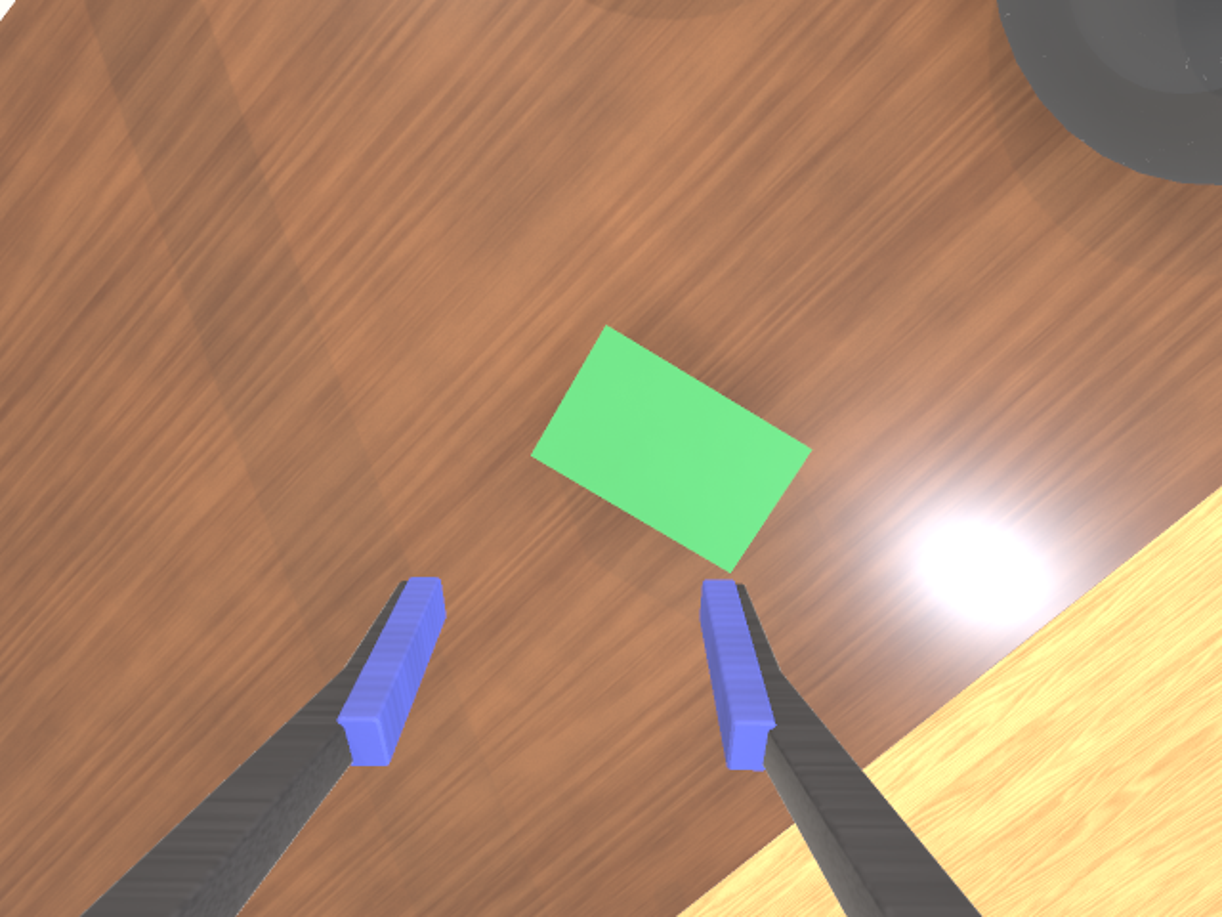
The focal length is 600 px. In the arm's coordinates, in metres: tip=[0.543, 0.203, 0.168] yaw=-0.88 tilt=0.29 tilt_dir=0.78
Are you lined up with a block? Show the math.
Block: pixel (669, 449)
Where the gripper would land: (601, 486)
Offset right in the image ≈ 0.028 m
Offset up in the image ≈ 0.023 m
Image right, in the arm's axes = (cos(yaw), sin(yaw)) = (cos(-0.88), sin(-0.88)) = (0.637, -0.771)
Image up, in the arm's axes = (-sin(yaw), cos(yaw)) = (0.771, 0.637)
Move = offset right · image right + offset up · image up = 0.028 · (0.637, -0.771) + 0.023 · (0.771, 0.637) = (0.036, -0.007) m
Target = tip + move = (0.543, 0.203) + (0.036, -0.007) = (0.579, 0.196) m
Distance to move = √(0.036² + (-0.007)²) = 0.037 m
Lined up (within 0.02 m)? 0.037 ≥ 0.02, so no
